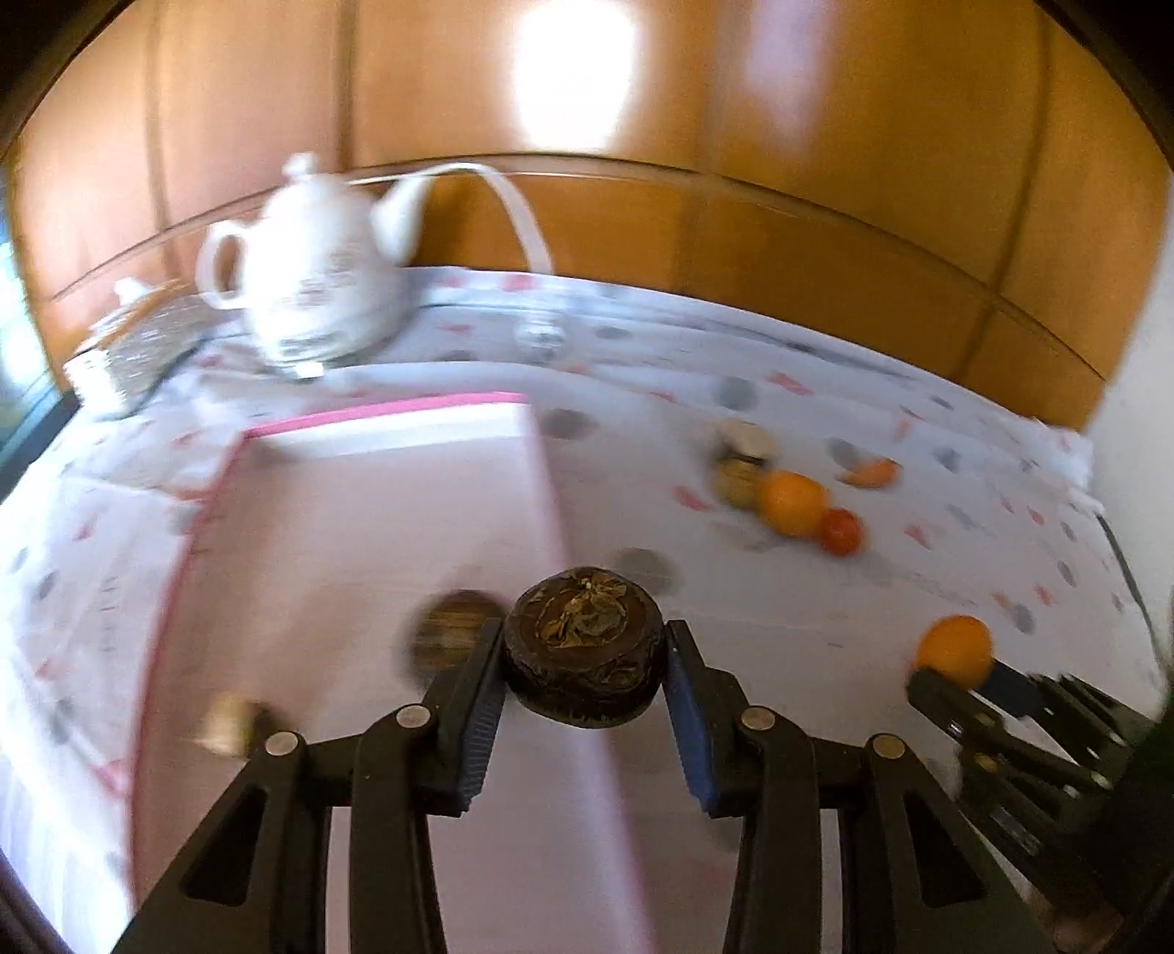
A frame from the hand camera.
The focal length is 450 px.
Pushing the orange at pixel (792,505) in a straight line until it touches the dark round fruit at pixel (585,634): which way does the orange at pixel (792,505) travel in the camera's view, right or left?
Answer:
Left
Which would a vertical shutter slit moving right-to-left across the frame expose first, the white kettle or the orange at pixel (792,505)?
Answer:
The orange
Suppose a coordinate system puts the white kettle at a lower x than the dark round fruit at pixel (585,634). Toward which image side, right or left, does x increase?
Answer:
Right
If the rule is 'grab the orange at pixel (792,505) unless it is farther from the camera than the dark round fruit at pixel (585,634)', should the orange at pixel (792,505) be grabbed?
Answer:
No
